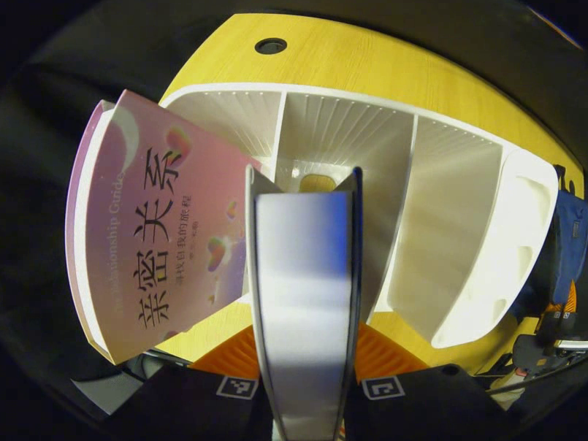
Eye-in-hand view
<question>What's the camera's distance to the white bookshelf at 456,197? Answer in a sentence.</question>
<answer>It's about 19.4 cm away.</answer>
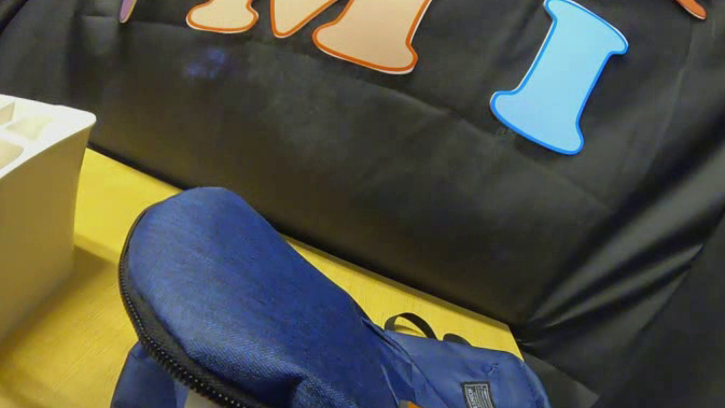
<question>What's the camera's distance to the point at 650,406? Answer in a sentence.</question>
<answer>It's about 36.1 cm away.</answer>
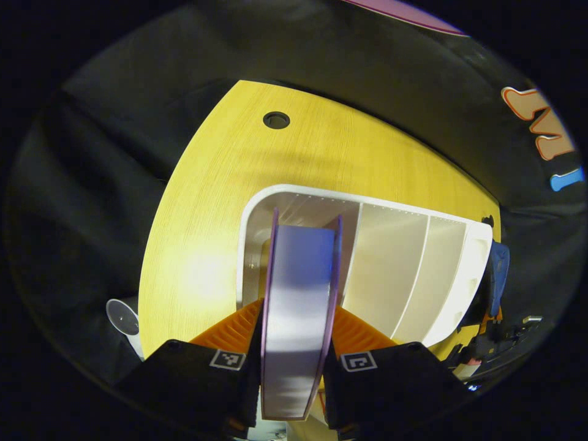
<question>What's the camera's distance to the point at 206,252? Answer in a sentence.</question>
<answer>It's about 28.0 cm away.</answer>
